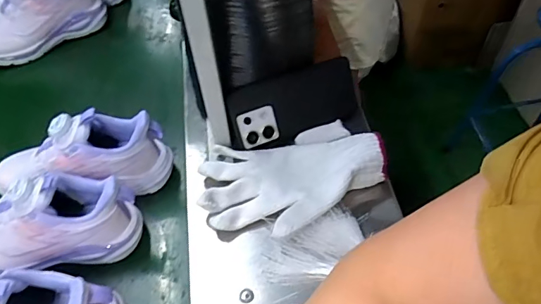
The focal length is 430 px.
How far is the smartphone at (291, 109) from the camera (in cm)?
53.6
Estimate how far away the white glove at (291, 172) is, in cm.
48.8
